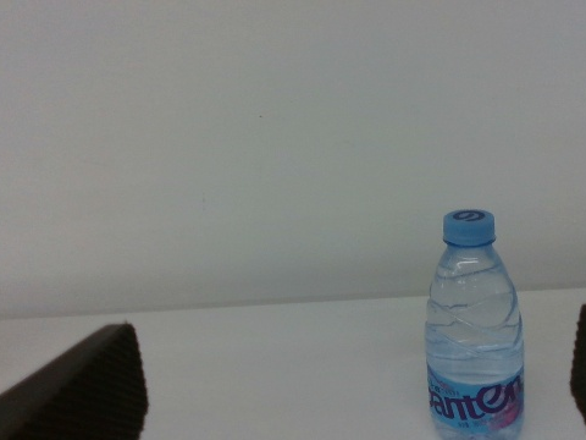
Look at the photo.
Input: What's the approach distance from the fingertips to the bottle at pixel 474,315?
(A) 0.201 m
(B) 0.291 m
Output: A
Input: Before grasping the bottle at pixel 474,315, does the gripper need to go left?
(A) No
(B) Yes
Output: A
